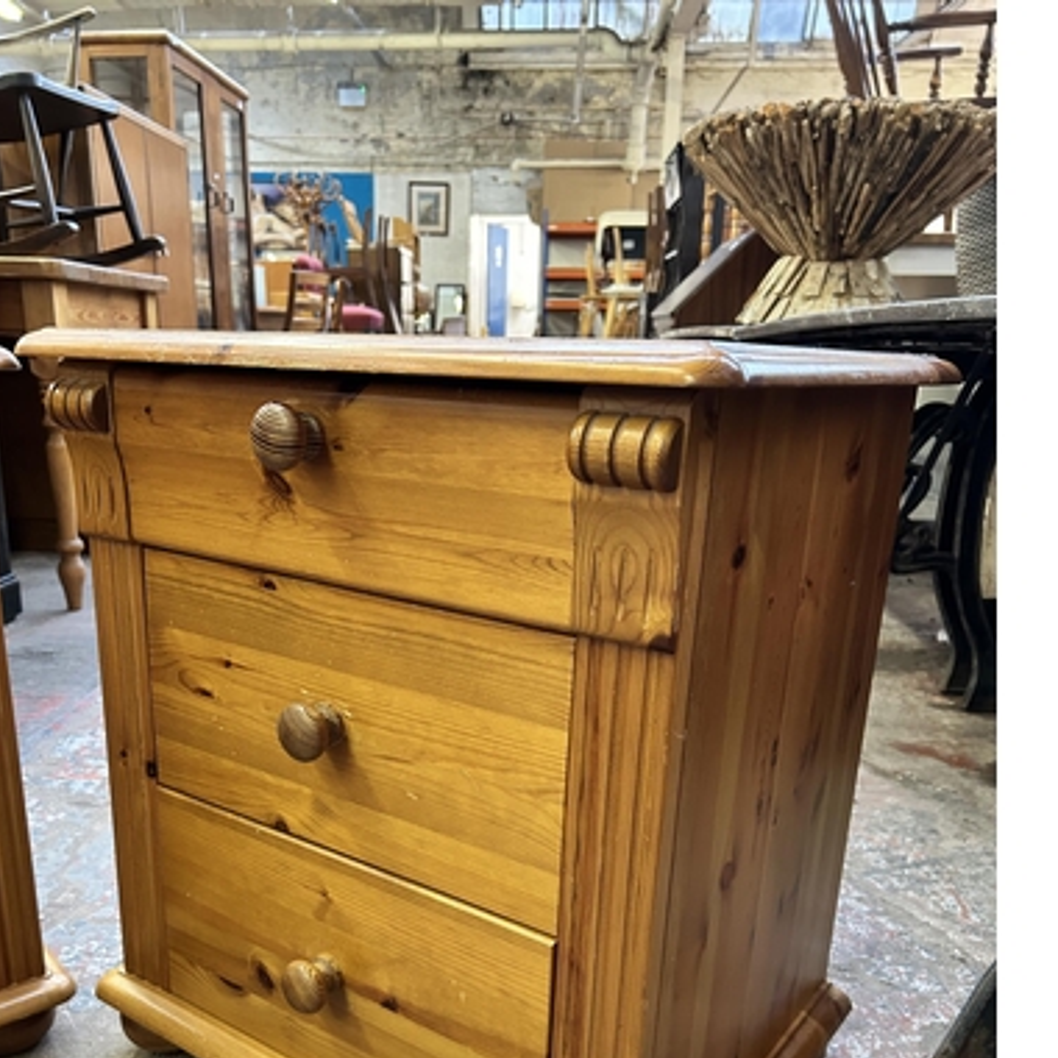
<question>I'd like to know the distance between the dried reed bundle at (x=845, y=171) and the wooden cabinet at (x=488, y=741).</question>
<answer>45.5 inches</answer>
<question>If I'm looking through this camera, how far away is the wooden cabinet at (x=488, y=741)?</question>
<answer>37.3 inches</answer>
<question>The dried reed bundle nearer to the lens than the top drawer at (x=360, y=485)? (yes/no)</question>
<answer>No</answer>
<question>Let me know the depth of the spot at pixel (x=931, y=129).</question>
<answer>66.0 inches</answer>
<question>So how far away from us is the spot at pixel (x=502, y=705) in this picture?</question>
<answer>36.8 inches</answer>
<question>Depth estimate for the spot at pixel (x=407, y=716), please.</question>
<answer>38.7 inches</answer>
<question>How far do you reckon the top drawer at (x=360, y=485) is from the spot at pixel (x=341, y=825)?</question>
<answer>10.3 inches</answer>
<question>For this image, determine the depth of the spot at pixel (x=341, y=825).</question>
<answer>41.4 inches</answer>
